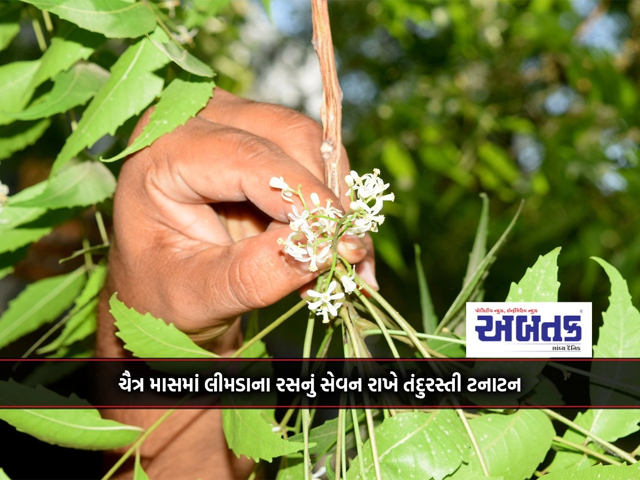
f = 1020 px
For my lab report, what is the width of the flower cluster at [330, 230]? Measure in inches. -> 1.6in
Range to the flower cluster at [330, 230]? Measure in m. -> 0.349m
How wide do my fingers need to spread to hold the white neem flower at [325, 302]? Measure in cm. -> 1.2cm
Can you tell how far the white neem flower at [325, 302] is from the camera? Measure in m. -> 0.355m
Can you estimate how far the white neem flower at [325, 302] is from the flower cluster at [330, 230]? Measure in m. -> 0.026m
